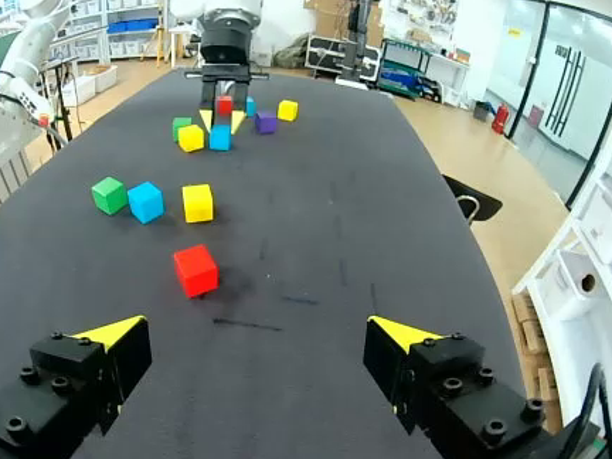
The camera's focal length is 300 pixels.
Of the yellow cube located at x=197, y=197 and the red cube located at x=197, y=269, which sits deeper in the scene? The yellow cube lies farther out.
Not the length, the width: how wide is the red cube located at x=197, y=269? I'd put it at 34 millimetres.
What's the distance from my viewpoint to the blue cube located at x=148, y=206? Roughly 310 millimetres from the viewpoint.
